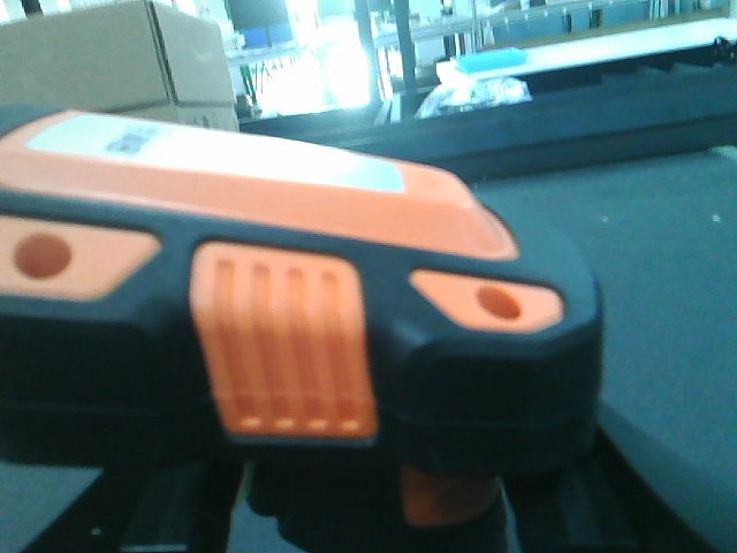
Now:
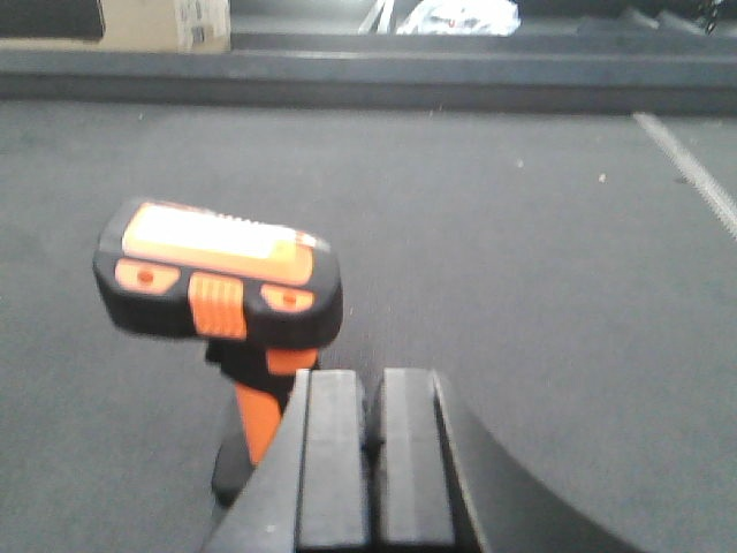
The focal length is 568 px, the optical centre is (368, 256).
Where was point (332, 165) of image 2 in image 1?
hidden
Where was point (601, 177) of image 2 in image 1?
[715, 218]
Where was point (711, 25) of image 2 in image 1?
[732, 65]
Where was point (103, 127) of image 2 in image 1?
hidden
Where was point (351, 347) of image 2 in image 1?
hidden
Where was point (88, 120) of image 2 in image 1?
hidden
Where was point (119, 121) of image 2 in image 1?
hidden
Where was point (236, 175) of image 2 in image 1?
hidden
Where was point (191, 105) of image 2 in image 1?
hidden
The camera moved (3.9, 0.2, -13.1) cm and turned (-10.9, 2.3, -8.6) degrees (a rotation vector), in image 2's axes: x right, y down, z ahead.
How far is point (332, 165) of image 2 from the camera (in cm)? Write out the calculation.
In image 1: hidden, so can't triangulate
Estimated depth ~ 70.9 cm
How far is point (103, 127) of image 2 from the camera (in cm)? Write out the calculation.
In image 1: hidden, so can't triangulate
Estimated depth ~ 81.3 cm
